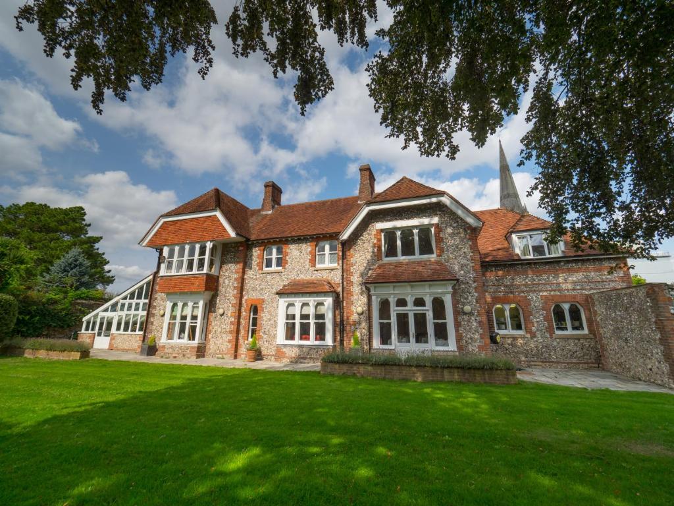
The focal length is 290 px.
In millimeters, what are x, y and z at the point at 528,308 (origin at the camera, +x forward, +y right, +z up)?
(15031, 9920, -2851)

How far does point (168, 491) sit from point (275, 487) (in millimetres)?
1243

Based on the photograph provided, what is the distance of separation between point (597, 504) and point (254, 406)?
244 inches

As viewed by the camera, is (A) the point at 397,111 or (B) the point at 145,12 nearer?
(B) the point at 145,12

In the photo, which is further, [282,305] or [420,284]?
[282,305]

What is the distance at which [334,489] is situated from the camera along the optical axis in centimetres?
347

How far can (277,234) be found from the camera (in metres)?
17.8

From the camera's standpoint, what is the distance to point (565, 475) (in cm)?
395

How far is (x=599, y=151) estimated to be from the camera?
6.54 meters

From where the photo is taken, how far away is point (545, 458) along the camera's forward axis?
175 inches

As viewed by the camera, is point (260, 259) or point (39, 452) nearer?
point (39, 452)

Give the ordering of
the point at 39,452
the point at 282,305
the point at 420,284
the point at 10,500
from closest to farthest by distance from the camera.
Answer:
the point at 10,500
the point at 39,452
the point at 420,284
the point at 282,305

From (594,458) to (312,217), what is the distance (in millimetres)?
16472

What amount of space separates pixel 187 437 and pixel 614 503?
6.00 m

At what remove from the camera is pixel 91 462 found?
13.4 ft

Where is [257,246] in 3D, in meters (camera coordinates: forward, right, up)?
(18.39, -5.03, 0.44)

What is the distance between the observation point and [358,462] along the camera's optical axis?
4.14m

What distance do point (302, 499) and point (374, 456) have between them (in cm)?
144

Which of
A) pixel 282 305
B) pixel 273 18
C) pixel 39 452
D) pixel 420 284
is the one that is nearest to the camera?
pixel 39 452

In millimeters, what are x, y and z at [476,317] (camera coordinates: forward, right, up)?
(13219, 6381, -2958)

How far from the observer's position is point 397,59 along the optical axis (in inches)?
249

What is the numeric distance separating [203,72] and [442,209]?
12545 mm

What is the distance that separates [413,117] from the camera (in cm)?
700
